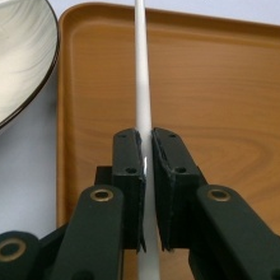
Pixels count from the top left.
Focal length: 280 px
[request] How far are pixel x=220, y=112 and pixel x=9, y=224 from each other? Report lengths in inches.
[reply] 5.3 in
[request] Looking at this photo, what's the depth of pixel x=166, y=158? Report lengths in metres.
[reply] 0.085 m
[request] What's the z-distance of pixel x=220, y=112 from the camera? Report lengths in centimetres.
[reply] 17.8 cm
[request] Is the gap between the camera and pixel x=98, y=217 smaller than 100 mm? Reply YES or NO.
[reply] YES
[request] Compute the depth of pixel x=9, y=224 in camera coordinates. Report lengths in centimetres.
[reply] 10.8 cm
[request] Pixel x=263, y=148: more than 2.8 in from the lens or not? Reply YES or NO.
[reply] YES
